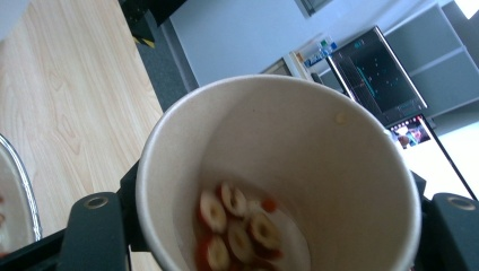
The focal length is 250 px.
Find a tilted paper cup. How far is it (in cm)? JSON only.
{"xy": [316, 140], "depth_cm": 9.7}
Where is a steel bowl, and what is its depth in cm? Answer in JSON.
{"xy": [23, 191], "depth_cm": 16.2}
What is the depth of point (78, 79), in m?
0.381
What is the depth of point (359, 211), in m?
0.082
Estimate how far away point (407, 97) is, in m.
1.519
